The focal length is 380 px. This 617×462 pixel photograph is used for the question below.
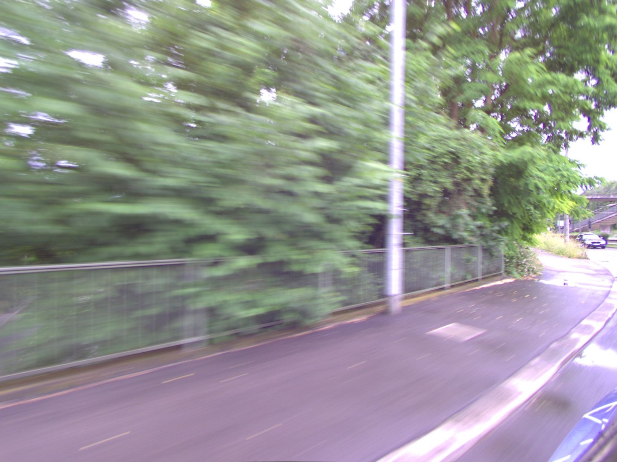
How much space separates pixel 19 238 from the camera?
3.67 meters

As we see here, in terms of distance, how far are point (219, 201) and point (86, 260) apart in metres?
1.49

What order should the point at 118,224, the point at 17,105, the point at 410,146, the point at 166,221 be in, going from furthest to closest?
the point at 410,146, the point at 166,221, the point at 118,224, the point at 17,105

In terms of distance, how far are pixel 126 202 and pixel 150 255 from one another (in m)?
0.60

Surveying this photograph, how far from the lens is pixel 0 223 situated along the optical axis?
3.08m

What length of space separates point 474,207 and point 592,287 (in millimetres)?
3454

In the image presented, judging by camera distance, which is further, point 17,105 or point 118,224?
point 118,224

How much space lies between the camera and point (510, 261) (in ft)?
43.1

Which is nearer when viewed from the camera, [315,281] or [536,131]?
[315,281]

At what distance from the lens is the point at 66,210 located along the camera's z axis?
11.4 feet

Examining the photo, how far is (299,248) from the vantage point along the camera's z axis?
5098 mm

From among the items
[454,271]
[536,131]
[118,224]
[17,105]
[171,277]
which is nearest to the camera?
[17,105]

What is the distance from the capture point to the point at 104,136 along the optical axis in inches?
129

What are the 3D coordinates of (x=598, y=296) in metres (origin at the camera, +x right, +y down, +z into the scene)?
(6.28, 1.37, 8.67)

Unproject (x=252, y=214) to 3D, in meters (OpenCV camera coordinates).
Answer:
(-0.67, -0.19, 4.55)

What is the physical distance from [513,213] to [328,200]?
893 cm

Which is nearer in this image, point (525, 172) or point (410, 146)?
point (410, 146)

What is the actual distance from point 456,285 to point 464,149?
10.1 ft

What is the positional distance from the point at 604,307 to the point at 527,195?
11.9ft

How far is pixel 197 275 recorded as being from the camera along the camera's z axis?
13.9 feet

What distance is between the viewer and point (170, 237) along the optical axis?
3.90m

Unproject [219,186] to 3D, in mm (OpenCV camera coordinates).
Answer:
(-1056, -509, 4469)

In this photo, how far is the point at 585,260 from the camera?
19.5m
